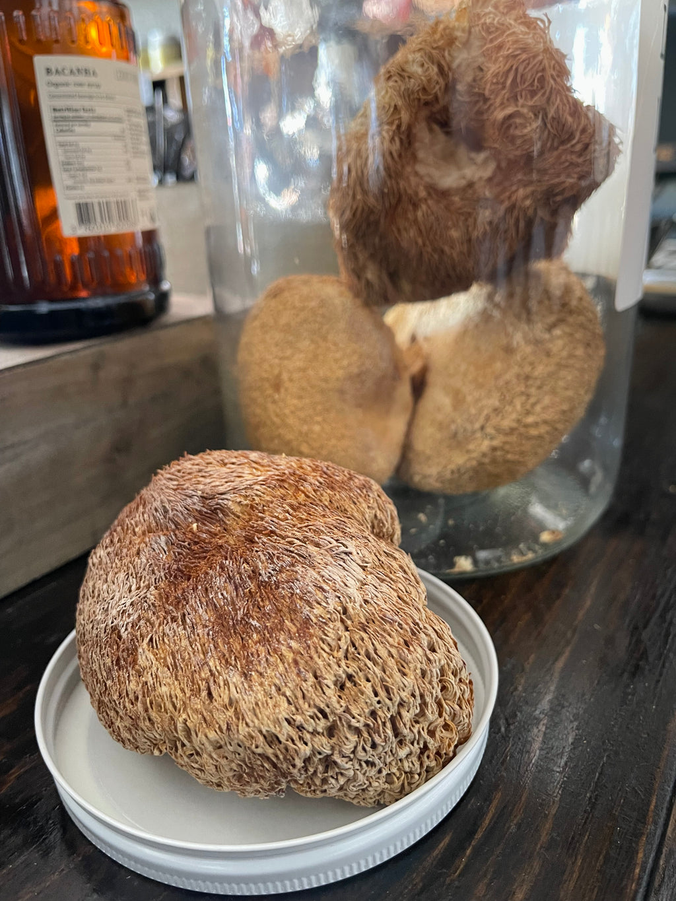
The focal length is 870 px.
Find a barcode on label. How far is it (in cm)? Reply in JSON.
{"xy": [106, 214], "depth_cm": 35.5}
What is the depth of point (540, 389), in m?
0.325
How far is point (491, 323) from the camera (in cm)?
33.3
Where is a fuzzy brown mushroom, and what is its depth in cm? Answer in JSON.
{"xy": [271, 634], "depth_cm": 22.1}
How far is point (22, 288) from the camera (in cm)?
35.6
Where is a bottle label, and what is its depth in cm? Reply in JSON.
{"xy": [96, 144], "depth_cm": 34.6}
